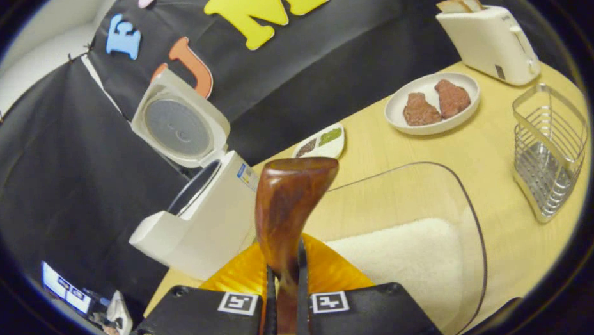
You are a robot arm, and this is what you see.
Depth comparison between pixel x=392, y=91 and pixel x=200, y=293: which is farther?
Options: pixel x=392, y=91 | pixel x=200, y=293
pixel x=392, y=91

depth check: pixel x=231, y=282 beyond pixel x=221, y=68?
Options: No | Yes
No

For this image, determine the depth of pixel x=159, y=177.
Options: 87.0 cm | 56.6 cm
87.0 cm

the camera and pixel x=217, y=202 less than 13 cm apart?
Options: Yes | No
No

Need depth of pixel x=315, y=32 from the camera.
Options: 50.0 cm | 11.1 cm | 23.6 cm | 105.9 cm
50.0 cm

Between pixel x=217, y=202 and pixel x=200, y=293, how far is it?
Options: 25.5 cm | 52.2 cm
25.5 cm

